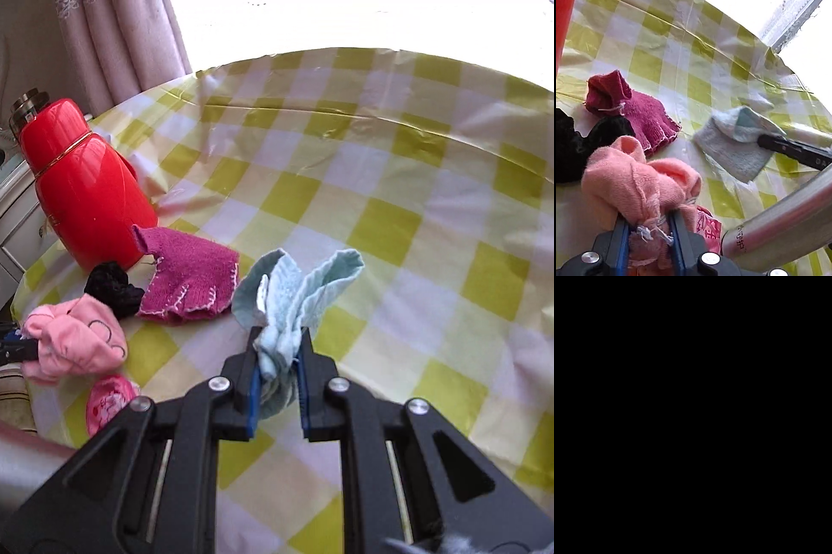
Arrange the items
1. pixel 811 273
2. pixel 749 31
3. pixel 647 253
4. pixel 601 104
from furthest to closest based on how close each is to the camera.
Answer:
pixel 749 31, pixel 811 273, pixel 601 104, pixel 647 253

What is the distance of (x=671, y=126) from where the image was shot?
0.299 m

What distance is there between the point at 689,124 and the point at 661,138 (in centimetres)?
10.6

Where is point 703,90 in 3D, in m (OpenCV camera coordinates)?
(0.021, -0.093, 0.445)

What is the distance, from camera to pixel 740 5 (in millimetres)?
547

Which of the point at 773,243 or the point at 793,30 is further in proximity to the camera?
the point at 793,30

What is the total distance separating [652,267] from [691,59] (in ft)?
1.347

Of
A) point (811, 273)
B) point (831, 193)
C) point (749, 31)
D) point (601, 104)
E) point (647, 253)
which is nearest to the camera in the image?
point (647, 253)

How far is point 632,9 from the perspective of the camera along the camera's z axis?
371 mm

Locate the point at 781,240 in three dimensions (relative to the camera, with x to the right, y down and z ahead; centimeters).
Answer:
(8.4, 9.0, 18.2)

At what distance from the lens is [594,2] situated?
12.76 inches

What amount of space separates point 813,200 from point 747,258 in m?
0.092

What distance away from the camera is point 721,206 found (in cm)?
28.7

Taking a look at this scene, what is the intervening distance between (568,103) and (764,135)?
0.254m

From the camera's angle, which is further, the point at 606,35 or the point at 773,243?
the point at 606,35

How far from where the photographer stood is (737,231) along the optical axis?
23.1 cm

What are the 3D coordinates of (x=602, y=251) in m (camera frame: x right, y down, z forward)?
(-0.034, 0.045, 0.075)

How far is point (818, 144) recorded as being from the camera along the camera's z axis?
1.606 feet

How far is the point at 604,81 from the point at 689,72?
0.773 feet

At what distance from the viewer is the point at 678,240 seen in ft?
0.295

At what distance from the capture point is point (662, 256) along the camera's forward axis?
10.5 centimetres

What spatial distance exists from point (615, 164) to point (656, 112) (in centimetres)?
17.5

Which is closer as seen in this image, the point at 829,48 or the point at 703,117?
the point at 703,117
